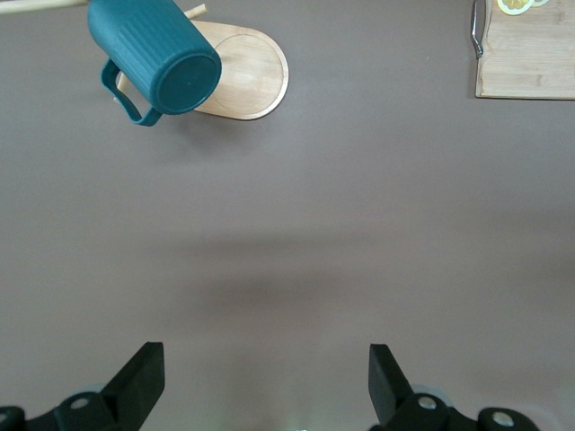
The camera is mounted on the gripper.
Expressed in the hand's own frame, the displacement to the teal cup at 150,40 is 0.105 m left, 0.198 m up and 0.138 m forward.
